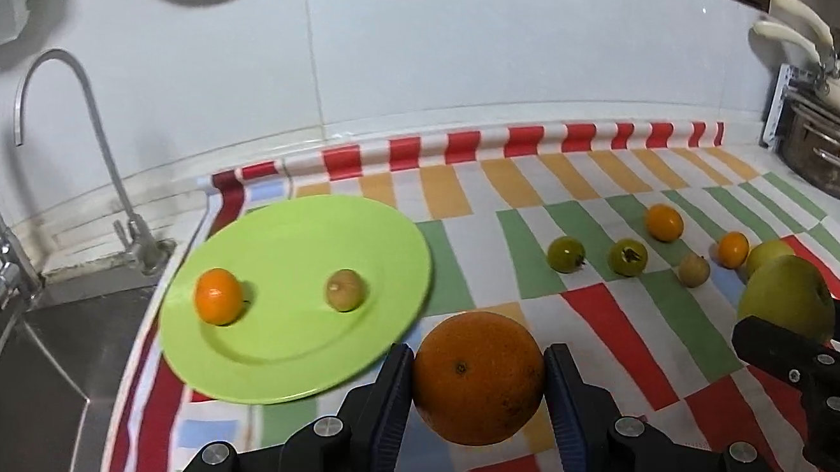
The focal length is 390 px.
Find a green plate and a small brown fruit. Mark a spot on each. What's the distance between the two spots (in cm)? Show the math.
Green plate: at (304, 330), depth ≈ 24.4 cm
Small brown fruit: at (345, 289), depth ≈ 24.6 cm
Difference across the image ≈ 4.3 cm
Depth difference = 24.6 - 24.4 = 0.2 cm
Distance = √(difference across the image² + depth difference²) = √(4.3² + 0.2²) = 4.3 cm
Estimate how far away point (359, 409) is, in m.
0.085
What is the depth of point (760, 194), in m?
0.414
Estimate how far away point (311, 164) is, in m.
0.389
